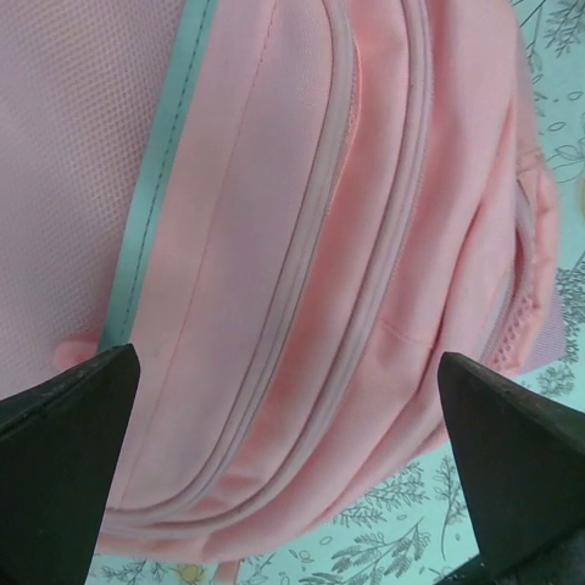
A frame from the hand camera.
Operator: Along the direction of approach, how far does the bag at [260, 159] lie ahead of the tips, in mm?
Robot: 70
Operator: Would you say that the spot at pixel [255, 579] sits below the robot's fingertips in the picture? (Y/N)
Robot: Y.
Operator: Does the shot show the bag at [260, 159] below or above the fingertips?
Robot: Above.
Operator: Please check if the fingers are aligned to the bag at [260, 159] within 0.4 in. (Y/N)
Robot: N.
